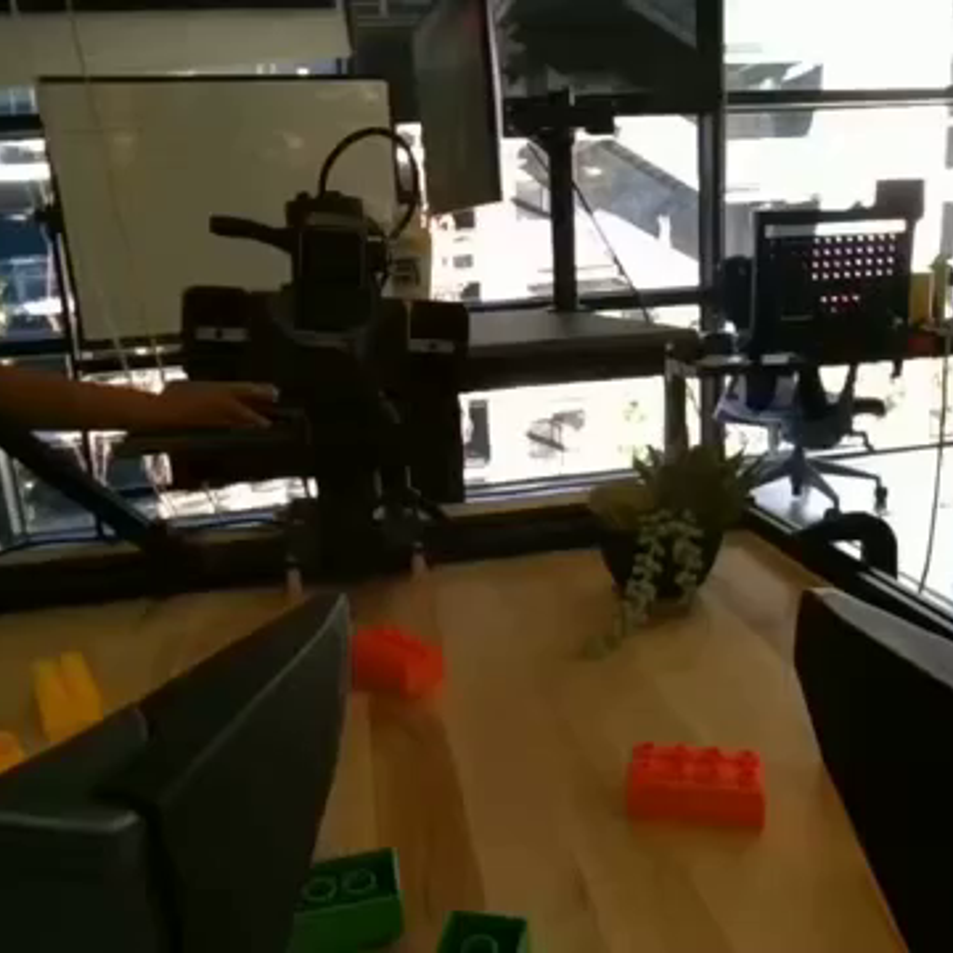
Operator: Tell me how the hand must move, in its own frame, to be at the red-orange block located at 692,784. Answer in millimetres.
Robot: 78 millimetres to the right; 220 millimetres down; 229 millimetres forward
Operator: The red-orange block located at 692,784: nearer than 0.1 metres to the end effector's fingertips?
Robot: nope
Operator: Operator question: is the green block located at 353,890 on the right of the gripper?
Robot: nope
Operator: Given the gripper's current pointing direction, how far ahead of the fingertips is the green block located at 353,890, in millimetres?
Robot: 167 millimetres
